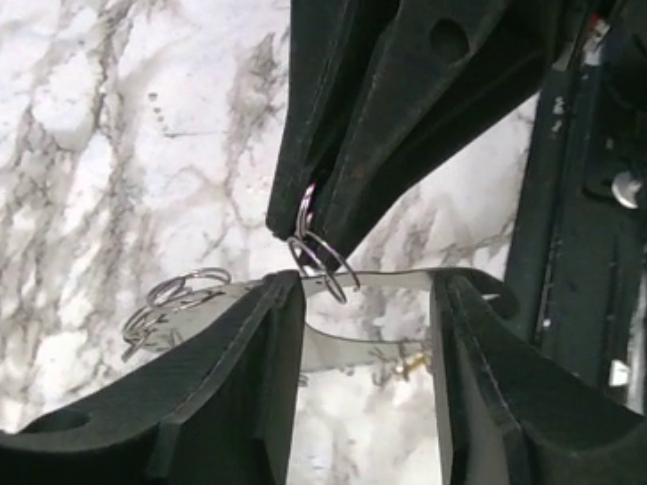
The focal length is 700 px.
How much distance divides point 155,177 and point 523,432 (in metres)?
0.454

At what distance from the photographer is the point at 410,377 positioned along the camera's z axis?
1.449 ft

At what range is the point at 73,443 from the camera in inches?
2.54

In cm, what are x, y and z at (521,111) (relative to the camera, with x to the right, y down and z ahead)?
(14.7, -9.7, 50.2)

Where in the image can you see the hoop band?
(357, 337)

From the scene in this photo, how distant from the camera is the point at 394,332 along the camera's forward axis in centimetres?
45.1

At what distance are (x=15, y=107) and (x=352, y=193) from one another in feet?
1.417

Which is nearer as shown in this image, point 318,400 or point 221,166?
point 318,400

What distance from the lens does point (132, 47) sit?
0.533 meters

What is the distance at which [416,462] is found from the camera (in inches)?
16.74

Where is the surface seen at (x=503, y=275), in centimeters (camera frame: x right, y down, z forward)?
(12.1, 2.2, 46.1)

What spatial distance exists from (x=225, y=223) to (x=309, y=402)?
13.2 centimetres

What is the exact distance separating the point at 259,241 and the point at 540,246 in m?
0.191

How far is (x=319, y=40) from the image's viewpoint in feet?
0.474

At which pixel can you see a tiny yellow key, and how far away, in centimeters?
[403, 366], 44.2 centimeters

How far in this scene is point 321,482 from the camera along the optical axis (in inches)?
16.70

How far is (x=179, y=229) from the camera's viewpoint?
1.582ft

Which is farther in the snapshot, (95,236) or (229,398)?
(95,236)

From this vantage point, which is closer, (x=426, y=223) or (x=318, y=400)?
(x=318, y=400)
